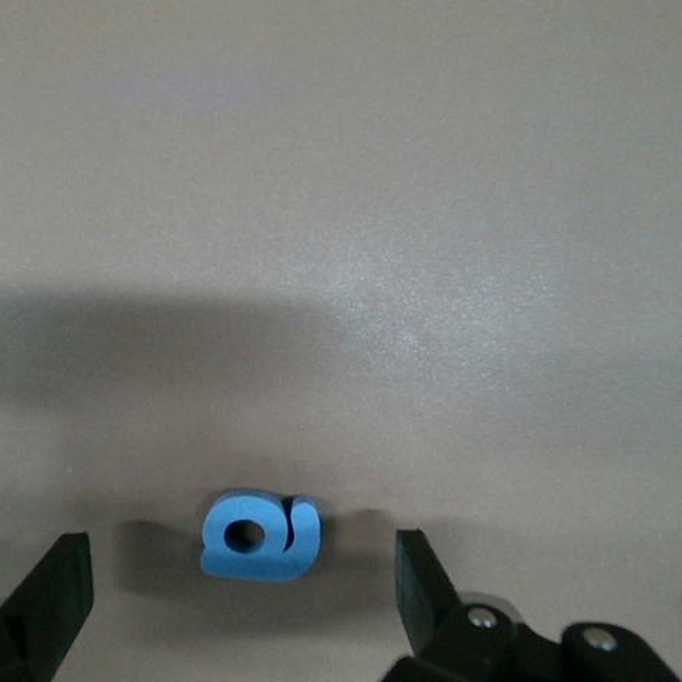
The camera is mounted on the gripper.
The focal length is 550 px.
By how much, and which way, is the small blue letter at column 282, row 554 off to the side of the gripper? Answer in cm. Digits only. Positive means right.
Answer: 1.1
